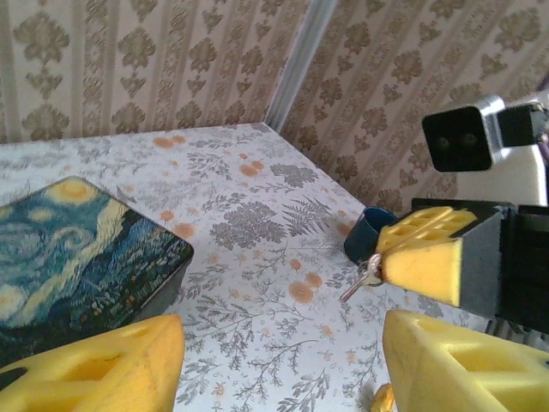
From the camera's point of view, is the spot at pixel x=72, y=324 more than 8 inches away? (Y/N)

Y

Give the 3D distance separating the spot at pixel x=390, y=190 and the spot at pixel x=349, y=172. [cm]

11.7 centimeters

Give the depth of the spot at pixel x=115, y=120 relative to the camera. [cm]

63.2 centimeters

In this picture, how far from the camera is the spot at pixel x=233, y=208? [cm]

60.4 centimeters

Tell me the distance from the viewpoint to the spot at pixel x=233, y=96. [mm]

813 millimeters

